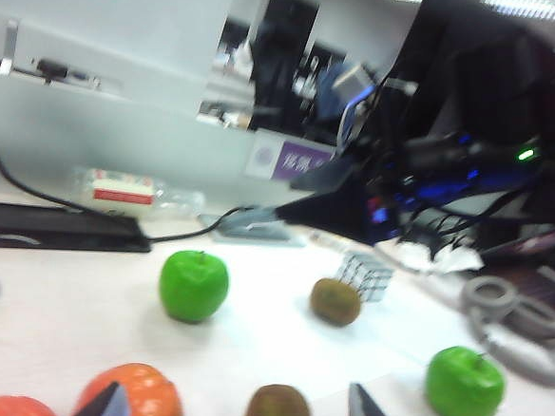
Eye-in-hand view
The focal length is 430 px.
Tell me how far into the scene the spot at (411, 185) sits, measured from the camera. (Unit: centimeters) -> About 34.4 cm.
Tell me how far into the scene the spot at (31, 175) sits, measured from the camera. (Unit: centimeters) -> About 62.1 cm.
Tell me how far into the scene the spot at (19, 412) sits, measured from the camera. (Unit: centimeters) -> About 24.7 cm.
